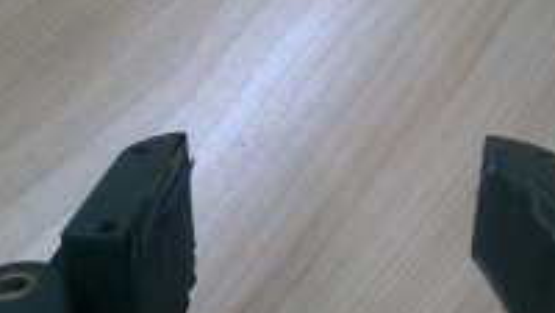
What distance is point (206,1) from the camera at?

Approximately 19.2 centimeters.

30 centimeters: is point (301,6) farther than that from the camera? Yes or no?

No.

What distance separates point (331,20) from the camera?

Approximately 19.4 centimeters.

distance from camera to point (67,186)?

Approximately 16.4 centimeters.

